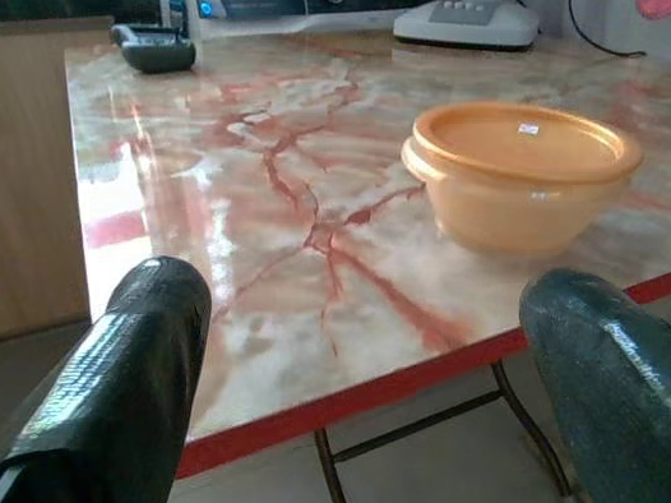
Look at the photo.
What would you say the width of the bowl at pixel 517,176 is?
4.3 in
